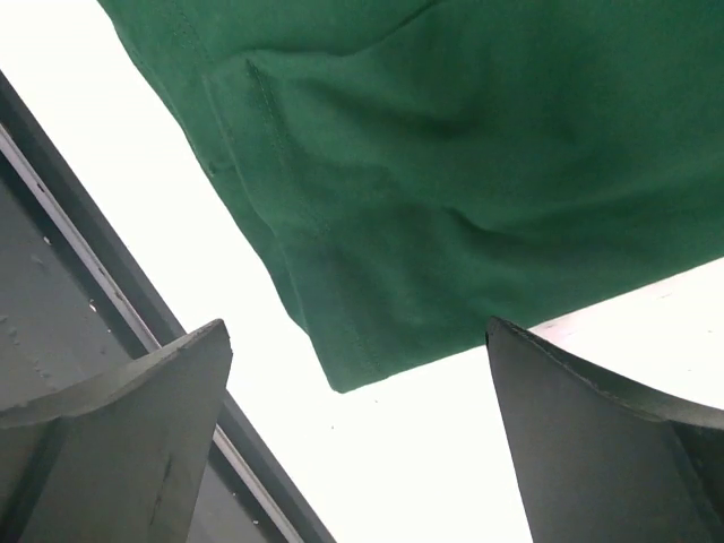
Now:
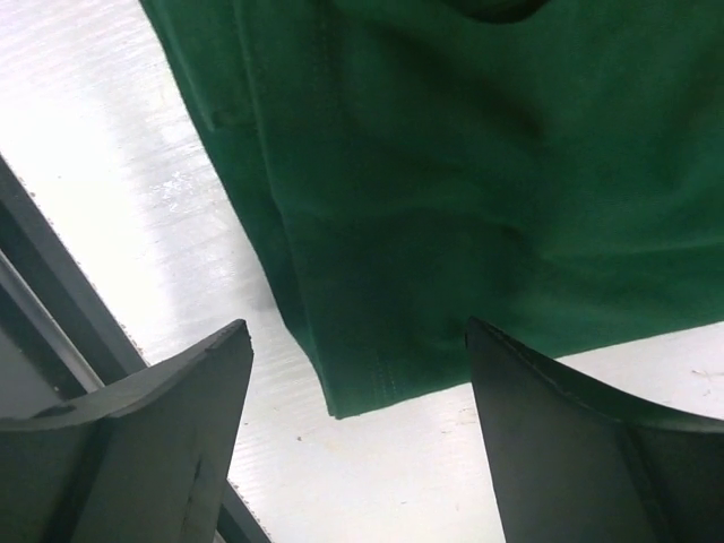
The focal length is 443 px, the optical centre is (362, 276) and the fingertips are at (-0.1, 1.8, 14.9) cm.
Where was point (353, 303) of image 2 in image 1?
[331, 289]
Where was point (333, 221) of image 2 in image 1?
[306, 227]
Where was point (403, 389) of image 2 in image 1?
[386, 362]
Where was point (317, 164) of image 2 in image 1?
[282, 185]
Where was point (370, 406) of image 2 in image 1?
[364, 380]
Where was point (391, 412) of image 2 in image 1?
[392, 385]
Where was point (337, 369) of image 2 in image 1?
[327, 348]
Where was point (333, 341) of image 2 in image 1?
[320, 324]
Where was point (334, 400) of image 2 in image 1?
[331, 376]
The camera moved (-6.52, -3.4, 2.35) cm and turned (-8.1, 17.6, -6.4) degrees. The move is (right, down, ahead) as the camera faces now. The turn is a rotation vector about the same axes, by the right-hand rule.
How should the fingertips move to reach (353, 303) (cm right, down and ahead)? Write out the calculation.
Same point in image 1: (331, 289)
Lens distortion: small
With the camera's turn undone = (331, 289) rotated by (8.1, -17.6, 6.4) degrees = (188, 212)
Parallax in x = 188 - 353 = -165 px
Pixels from centre = 188 - 362 = -174 px
Depth = (focal length · move right - pixels from centre · move ahead) / parallax = (443 · (-6.52) - (-174) · 2.35) / (-165) = (-2888.36 - (-408.9)) / (-165) = -2479.46 / (-165) = 15.0 cm
Right of the camera = (x - centre x) · depth / focal length = (353 - 362) · 15.0 / 443 = -0.3 cm
Down from the camera = (y - centre y) · depth / focal length = (303 - 276) · 15.0 / 443 = 0.9 cm
Offset = (right, down, depth) - fingertips = (-0.3, 0.9, 15.0) - (-0.1, 1.8, 14.9) = (-0.2, -0.9, 0.1) cm
Between the fingers? maybe
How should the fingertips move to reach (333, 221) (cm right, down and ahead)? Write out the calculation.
Same point in image 1: (306, 227)
Lens distortion: small
With the camera's turn undone = (306, 227) rotated by (8.1, -17.6, 6.4) degrees = (164, 139)
Parallax in x = 164 - 333 = -169 px
Pixels from centre = 164 - 362 = -198 px
Depth = (focal length · move right - pixels from centre · move ahead) / parallax = (443 · (-6.52) - (-198) · 2.35) / (-169) = (-2888.36 - (-465.3)) / (-169) = -2423.06 / (-169) = 14.3 cm
Right of the camera = (x - centre x) · depth / focal length = (333 - 362) · 14.3 / 443 = -0.9 cm
Down from the camera = (y - centre y) · depth / focal length = (221 - 276) · 14.3 / 443 = -1.8 cm
Offset = (right, down, depth) - fingertips = (-0.9, -1.8, 14.3) - (-0.1, 1.8, 14.9) = (-0.8, -3.6, -0.6) cm
Between the fingers? no
